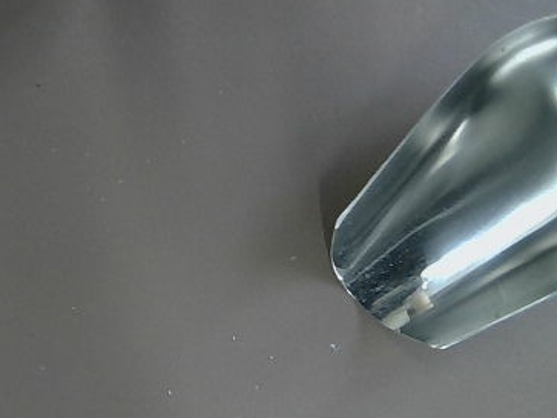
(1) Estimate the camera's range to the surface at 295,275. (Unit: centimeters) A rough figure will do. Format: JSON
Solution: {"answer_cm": 31}
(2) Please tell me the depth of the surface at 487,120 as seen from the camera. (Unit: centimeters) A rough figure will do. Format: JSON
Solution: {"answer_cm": 29}
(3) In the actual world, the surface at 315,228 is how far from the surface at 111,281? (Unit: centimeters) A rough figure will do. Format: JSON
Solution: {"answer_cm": 9}
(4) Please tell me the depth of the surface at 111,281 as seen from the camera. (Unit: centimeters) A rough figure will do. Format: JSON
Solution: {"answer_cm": 30}
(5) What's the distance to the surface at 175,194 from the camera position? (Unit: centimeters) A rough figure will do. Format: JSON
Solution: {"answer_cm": 30}
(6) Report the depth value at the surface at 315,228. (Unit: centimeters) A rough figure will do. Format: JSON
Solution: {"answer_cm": 31}
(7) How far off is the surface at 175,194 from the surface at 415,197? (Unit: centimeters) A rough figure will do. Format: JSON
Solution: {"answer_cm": 10}
